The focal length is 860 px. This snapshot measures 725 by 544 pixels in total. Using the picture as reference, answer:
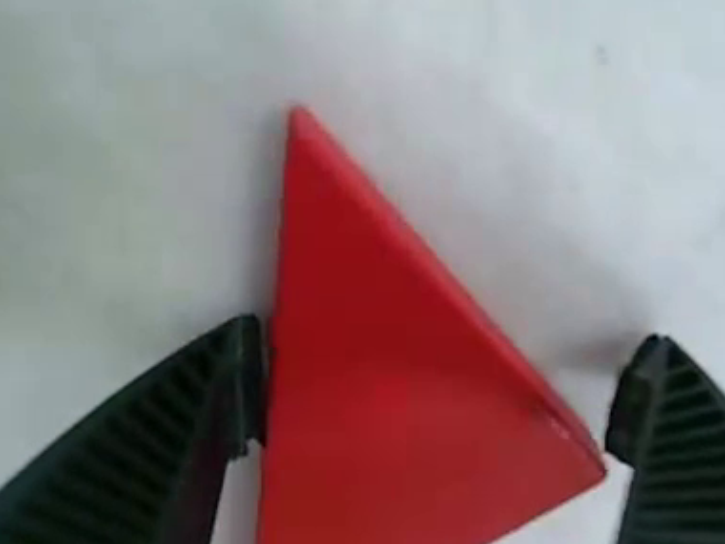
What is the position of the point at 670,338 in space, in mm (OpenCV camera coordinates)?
(41, 9, 116)

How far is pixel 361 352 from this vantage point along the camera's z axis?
0.387ft

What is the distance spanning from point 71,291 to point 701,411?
3.23 inches

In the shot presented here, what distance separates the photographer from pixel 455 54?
102 mm

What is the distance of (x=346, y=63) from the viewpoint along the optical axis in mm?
103

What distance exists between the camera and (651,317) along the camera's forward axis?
0.384 ft

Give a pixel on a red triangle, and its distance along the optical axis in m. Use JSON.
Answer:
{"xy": [384, 407], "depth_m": 0.122}

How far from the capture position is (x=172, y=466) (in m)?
0.098

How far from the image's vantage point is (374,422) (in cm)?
12.3

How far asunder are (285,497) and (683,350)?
6.1 centimetres

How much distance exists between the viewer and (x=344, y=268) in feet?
0.368

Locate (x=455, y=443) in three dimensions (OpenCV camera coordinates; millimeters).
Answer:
(13, 25, 125)

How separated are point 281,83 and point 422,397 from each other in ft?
0.157

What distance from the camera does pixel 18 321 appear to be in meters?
0.118

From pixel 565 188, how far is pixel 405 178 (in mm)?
20
